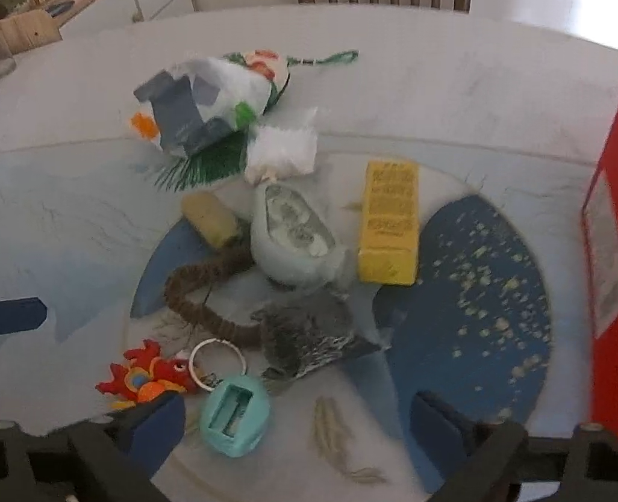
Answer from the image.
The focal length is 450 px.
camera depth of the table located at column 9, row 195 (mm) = 354
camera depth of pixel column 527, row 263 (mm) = 249
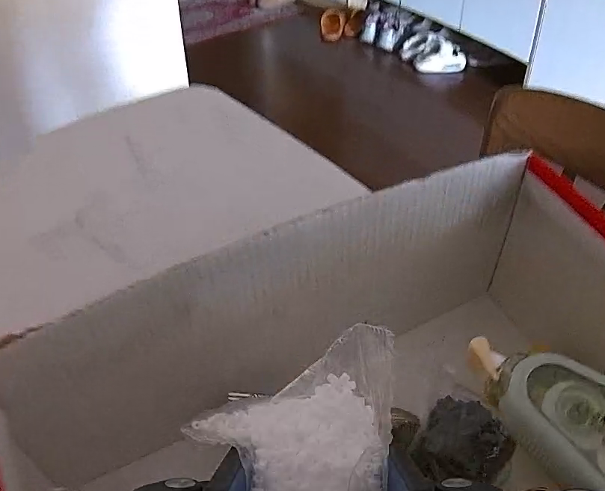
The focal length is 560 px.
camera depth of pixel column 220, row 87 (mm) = 2110
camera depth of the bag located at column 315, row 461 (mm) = 138
